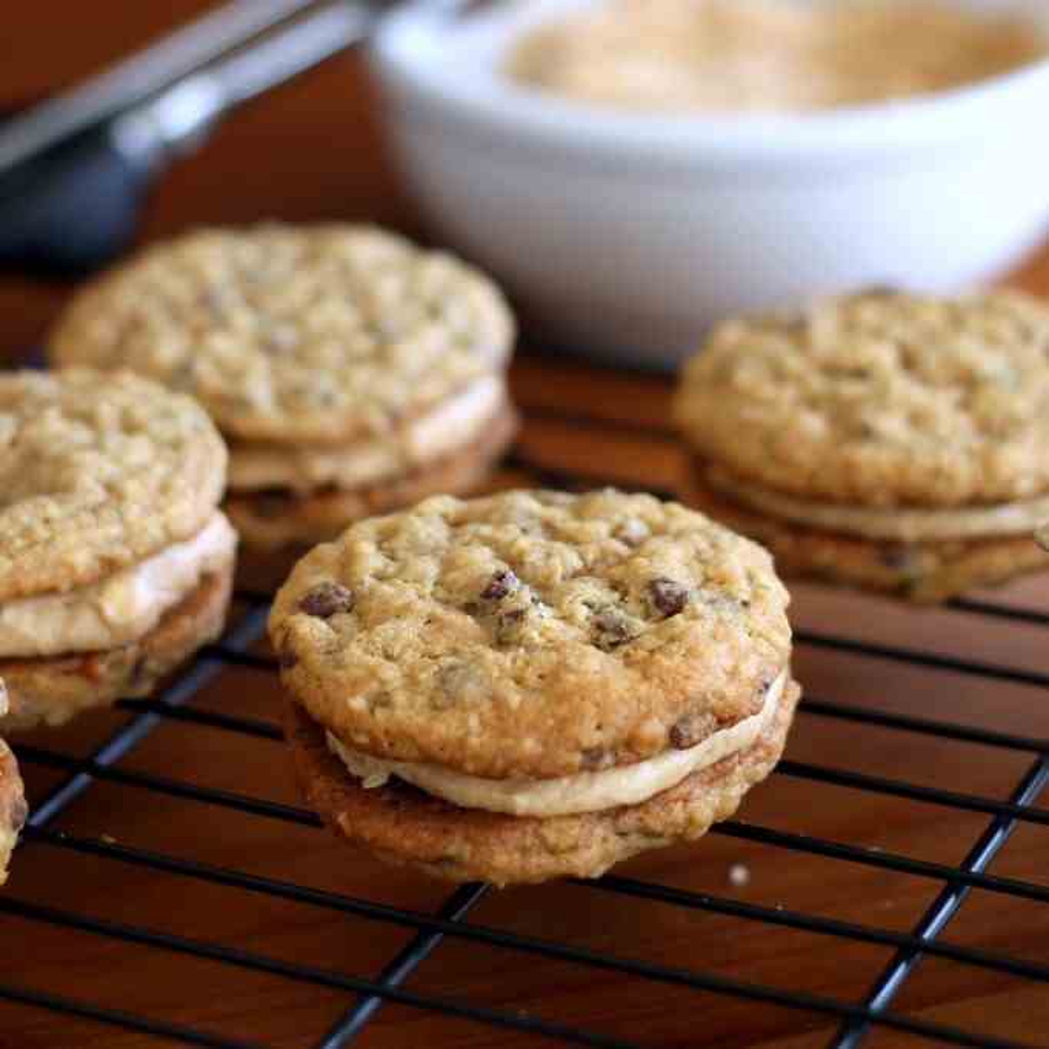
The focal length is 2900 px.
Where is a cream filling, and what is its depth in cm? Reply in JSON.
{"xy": [568, 785], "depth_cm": 38.6}
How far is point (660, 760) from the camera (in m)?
0.389
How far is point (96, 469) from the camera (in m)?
0.437
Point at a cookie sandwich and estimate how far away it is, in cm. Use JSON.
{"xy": [532, 680], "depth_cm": 38.9}
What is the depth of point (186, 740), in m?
0.461
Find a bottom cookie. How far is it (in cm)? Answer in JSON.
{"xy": [511, 835], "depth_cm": 38.7}
